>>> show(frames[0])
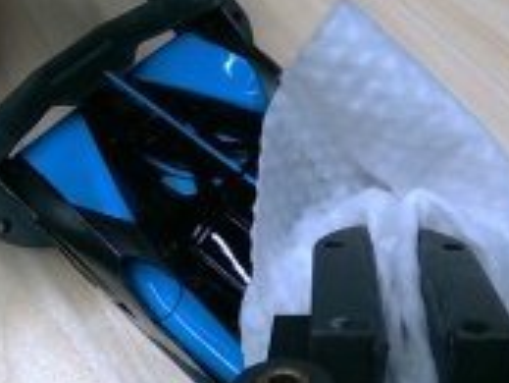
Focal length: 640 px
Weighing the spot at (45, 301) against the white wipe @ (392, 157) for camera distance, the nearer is the white wipe @ (392, 157).
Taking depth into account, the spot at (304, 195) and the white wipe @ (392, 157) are 0.02 m apart.
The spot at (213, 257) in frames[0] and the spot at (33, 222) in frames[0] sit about 0.05 m from each other.
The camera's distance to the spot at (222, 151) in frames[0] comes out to 0.15 m.
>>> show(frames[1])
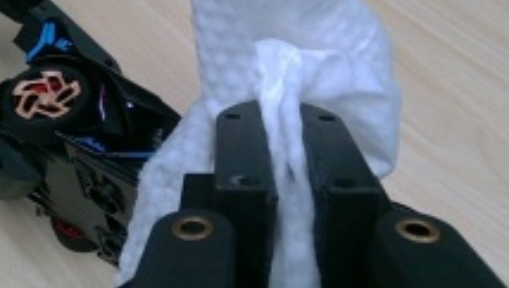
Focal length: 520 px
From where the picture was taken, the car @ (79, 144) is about 0.13 m away.
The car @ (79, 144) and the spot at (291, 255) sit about 0.07 m from each other.
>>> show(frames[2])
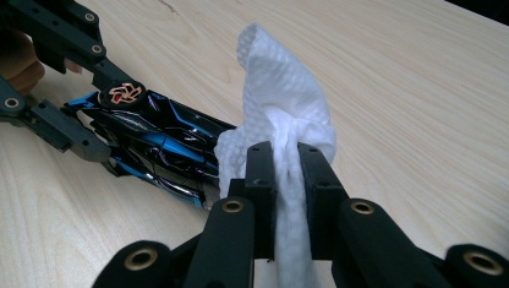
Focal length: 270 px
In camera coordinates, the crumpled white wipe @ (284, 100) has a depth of 0.11 m.
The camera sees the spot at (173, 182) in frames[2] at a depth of 0.15 m.
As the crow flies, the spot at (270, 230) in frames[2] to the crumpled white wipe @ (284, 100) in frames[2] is 0.06 m.
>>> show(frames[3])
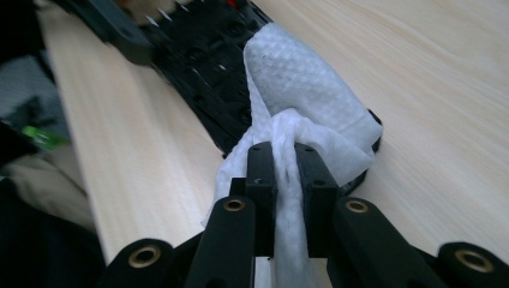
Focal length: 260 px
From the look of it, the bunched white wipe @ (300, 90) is 0.11 m from the camera.
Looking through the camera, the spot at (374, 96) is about 0.15 m away.
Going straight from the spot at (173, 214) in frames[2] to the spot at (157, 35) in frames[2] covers 0.21 m.
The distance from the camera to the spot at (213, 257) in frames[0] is 0.12 m.
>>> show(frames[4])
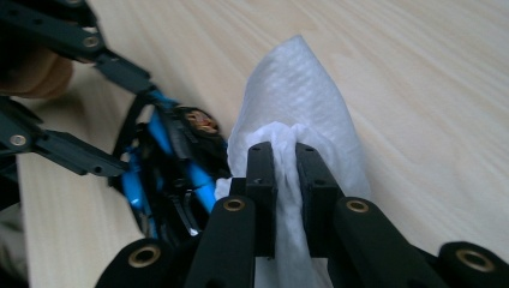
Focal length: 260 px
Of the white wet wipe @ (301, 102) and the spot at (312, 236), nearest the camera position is the spot at (312, 236).
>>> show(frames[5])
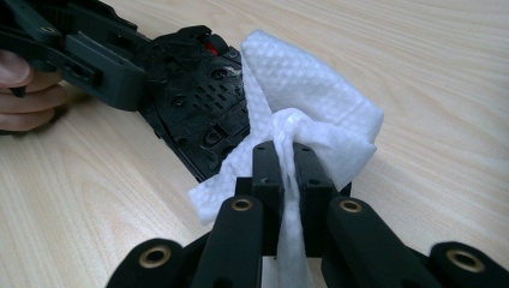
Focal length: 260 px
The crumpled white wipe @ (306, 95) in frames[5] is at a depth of 0.12 m.
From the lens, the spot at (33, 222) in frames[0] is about 0.15 m away.
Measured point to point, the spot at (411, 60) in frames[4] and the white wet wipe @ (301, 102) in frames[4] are 0.13 m apart.
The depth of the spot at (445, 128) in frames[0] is 0.11 m.
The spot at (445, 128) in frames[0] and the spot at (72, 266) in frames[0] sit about 0.10 m from each other.
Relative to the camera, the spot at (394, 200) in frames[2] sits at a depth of 0.18 m.
